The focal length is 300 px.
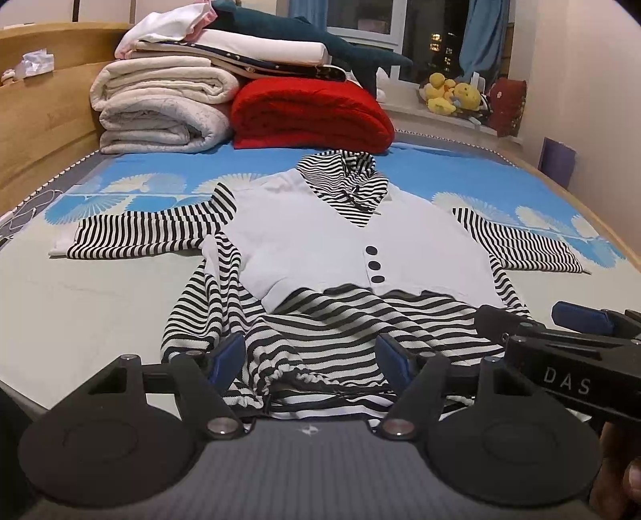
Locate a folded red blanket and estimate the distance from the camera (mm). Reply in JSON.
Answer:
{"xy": [309, 116], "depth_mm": 898}

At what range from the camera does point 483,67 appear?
1.487 meters

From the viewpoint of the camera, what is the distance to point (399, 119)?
4.434 ft

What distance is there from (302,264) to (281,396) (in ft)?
0.722

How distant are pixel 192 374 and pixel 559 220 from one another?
3.468ft

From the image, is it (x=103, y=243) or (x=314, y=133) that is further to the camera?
(x=314, y=133)

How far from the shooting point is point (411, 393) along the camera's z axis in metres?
0.074

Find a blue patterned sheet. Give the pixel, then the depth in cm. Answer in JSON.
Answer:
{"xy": [160, 176], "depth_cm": 73.7}

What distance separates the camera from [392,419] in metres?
0.062

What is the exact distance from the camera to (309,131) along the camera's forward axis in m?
0.945

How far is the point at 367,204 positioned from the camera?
64.2cm

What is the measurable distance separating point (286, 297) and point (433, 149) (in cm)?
113.8

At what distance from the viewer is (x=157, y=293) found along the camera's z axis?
371 mm

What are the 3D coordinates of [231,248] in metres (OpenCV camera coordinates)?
(-0.118, -0.030, 0.422)

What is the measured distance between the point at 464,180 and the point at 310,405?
2.950ft

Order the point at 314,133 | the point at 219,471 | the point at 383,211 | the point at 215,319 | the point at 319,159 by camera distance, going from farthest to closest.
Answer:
the point at 314,133 → the point at 319,159 → the point at 383,211 → the point at 215,319 → the point at 219,471

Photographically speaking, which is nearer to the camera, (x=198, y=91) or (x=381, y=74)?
(x=198, y=91)

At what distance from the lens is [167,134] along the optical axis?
88.7cm

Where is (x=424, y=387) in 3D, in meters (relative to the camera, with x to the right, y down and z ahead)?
(0.032, 0.034, 0.077)

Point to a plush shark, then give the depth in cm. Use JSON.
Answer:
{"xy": [294, 35], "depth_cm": 88.4}
